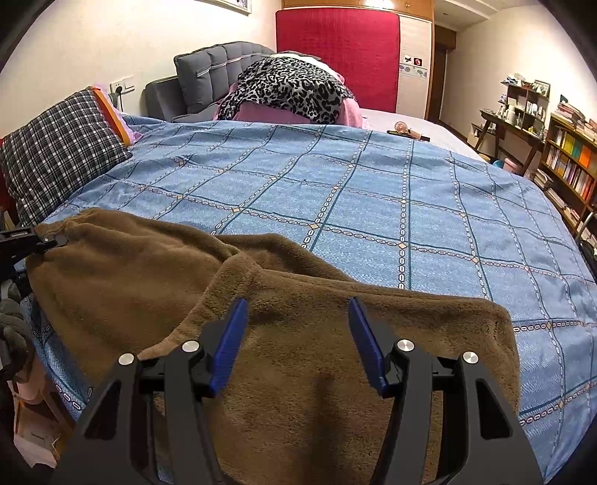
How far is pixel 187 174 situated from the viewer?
478mm

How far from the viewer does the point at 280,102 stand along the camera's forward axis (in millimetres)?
942

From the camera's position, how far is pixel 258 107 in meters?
0.968

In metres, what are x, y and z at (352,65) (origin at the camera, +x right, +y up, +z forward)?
(0.797, 2.551, 2.474)

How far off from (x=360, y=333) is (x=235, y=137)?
2.256 feet

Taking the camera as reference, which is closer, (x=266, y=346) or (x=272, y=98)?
(x=266, y=346)

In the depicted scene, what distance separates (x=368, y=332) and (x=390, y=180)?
1.453 ft

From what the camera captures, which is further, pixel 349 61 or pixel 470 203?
pixel 349 61

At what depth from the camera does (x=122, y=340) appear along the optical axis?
15.5 cm

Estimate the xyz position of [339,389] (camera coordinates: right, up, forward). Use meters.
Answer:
(0.029, -0.096, 0.130)

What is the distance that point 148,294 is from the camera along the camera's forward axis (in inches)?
7.61

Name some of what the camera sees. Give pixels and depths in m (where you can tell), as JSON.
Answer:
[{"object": "pants", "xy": [299, 336]}, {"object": "bedspread", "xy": [373, 208], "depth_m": 0.374}]

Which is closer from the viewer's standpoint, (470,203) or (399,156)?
(470,203)

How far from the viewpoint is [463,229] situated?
332 mm

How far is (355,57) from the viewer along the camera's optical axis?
7.806 ft

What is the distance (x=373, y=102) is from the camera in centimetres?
271.6

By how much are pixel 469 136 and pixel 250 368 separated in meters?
4.038

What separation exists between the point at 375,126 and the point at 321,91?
2.652 feet
